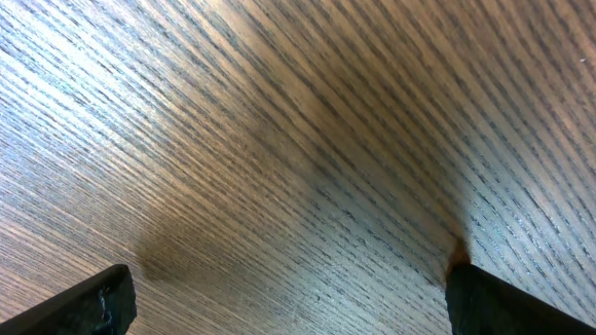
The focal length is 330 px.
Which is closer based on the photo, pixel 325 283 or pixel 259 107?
pixel 259 107

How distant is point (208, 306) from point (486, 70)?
10.6cm

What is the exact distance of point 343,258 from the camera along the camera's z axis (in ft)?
0.322

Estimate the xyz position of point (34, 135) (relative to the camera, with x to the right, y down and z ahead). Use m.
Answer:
(-0.067, -0.008, 0.084)

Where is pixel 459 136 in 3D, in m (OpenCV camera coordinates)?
(0.038, -0.007, 0.079)

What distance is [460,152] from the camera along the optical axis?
3.18 inches

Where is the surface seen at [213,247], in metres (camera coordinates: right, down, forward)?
(-0.025, 0.023, 0.098)

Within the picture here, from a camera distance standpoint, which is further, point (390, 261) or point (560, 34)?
point (390, 261)

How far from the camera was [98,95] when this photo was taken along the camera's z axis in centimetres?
7.8

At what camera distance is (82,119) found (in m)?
0.081

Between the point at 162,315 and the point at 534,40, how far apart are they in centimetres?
13.2

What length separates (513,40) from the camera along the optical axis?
0.069 meters

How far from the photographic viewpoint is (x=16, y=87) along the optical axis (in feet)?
0.256

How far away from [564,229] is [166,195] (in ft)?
0.356

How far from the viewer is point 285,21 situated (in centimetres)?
6.9

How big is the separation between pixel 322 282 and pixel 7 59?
0.324ft

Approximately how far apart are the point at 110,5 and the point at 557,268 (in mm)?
134

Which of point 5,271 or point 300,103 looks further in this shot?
point 5,271

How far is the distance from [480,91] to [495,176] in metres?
0.023

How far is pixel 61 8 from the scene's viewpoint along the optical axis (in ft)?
0.227

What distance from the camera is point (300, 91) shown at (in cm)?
7.5
